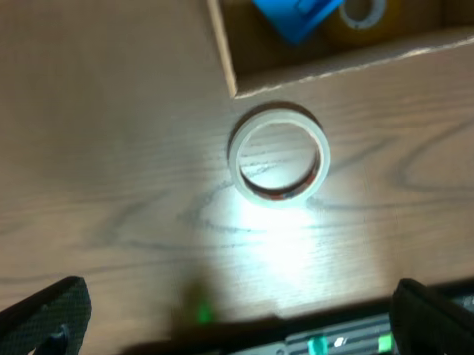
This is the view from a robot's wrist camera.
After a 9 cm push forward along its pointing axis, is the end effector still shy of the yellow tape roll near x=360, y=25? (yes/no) yes
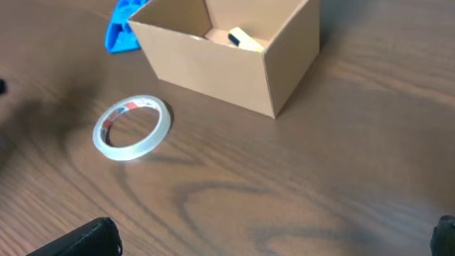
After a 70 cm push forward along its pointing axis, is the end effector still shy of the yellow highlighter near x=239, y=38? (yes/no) no
